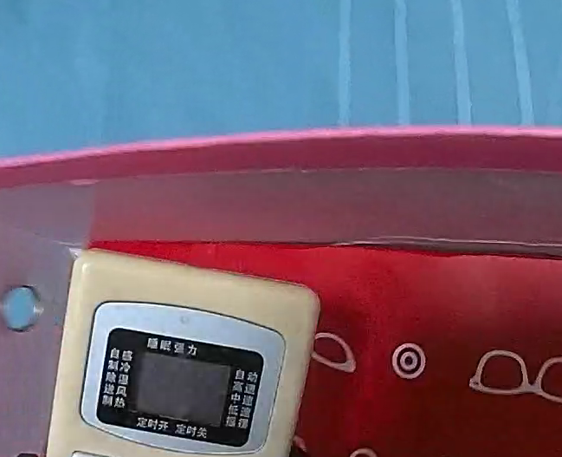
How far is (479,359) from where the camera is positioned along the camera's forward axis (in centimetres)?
16.3

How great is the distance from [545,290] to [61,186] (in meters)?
0.136

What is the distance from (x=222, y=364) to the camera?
0.378 ft

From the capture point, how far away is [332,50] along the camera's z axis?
0.261 meters

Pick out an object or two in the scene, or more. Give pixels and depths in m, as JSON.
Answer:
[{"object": "open pink box", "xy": [339, 142], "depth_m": 0.121}, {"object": "cream air-conditioner remote", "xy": [179, 414], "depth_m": 0.114}]

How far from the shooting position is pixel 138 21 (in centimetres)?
31.5

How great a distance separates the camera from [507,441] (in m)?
0.153

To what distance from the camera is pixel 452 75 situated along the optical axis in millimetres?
235

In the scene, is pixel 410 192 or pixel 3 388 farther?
pixel 3 388

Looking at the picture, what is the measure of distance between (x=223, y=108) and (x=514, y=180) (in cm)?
17.0

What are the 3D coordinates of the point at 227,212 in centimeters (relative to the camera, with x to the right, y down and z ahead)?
(-1.5, -0.4, 17.9)

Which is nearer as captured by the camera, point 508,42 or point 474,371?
point 474,371

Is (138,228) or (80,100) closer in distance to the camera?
(138,228)

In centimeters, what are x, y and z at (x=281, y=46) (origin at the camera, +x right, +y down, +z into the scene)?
(0.2, -7.8, 27.2)

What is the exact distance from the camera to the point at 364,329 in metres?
0.178

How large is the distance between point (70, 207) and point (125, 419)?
103mm

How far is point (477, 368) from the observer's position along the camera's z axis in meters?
0.163

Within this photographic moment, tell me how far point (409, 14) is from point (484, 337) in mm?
144
